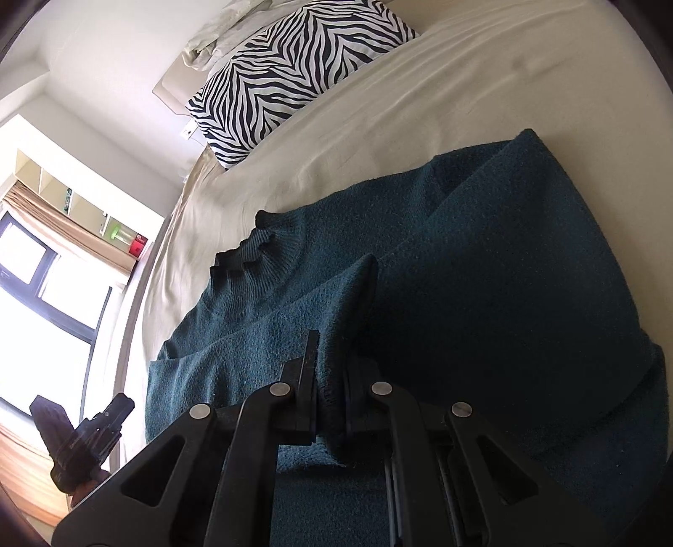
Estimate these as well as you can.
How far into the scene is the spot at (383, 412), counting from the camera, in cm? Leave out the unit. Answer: 6.8
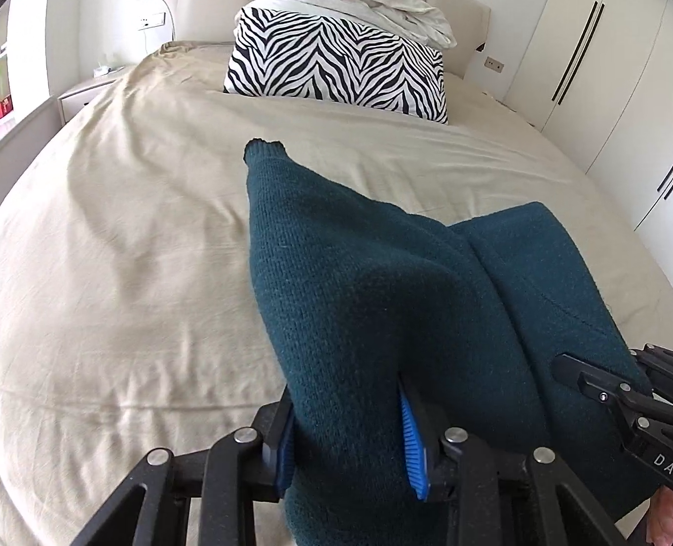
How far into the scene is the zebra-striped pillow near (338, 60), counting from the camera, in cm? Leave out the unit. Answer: 62.0
